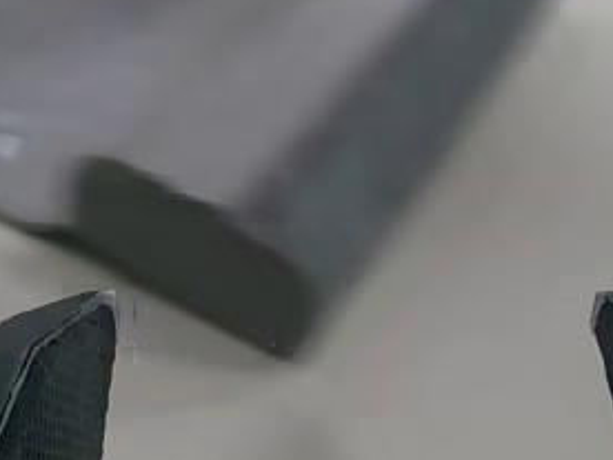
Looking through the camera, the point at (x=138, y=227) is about 6.3in away.
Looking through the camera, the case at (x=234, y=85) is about 8.0in away.
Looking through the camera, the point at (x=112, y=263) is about 6.5in away.
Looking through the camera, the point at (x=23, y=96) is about 7.7in away.
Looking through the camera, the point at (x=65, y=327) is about 3.3in away.
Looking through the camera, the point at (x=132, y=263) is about 6.4in away.
